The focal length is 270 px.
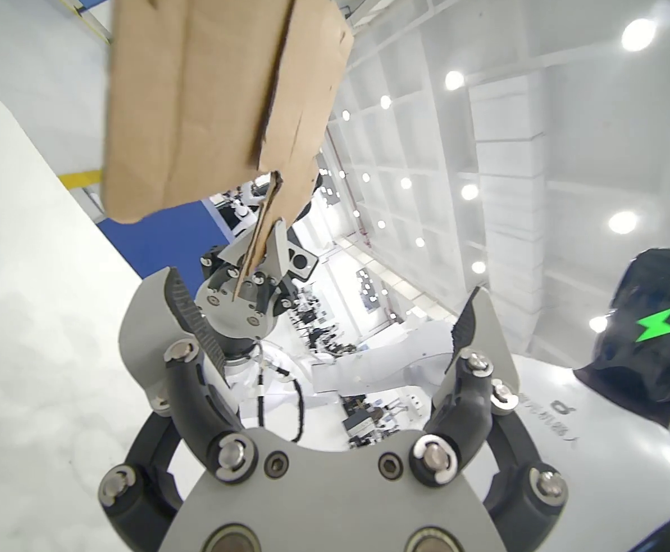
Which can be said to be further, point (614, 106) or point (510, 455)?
point (614, 106)

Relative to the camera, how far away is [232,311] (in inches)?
9.27

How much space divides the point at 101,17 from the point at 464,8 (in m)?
6.29

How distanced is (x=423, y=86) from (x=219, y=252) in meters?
7.47

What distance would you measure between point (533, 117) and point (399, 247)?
448.4cm

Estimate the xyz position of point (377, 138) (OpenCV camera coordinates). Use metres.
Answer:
(1.187, -3.810, 7.431)

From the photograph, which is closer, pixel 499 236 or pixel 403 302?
pixel 499 236

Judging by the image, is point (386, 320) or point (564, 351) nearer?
point (564, 351)

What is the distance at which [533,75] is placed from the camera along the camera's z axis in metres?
4.34

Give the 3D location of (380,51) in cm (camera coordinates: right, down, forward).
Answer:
(114.2, -564.4, 655.7)

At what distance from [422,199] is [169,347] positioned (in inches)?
300.46

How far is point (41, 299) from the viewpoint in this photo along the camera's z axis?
31.3 centimetres

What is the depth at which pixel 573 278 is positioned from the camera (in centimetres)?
512.1

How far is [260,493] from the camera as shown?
0.174ft

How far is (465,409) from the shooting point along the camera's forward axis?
7.1 centimetres

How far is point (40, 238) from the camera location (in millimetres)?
357

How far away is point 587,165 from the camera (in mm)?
4246
